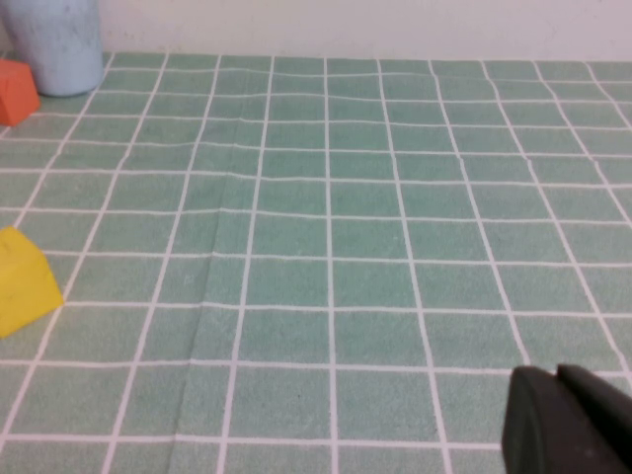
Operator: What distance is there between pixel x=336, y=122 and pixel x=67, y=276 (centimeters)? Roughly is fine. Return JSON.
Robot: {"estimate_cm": 25}
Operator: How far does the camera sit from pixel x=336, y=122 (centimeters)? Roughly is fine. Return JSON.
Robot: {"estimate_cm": 50}
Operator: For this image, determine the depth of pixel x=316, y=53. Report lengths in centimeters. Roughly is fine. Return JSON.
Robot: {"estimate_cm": 59}
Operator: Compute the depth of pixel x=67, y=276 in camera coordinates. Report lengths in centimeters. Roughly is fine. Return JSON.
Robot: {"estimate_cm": 35}
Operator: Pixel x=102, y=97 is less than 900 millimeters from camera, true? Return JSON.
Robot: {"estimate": true}
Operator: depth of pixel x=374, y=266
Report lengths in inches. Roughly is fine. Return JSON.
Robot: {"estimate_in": 14}
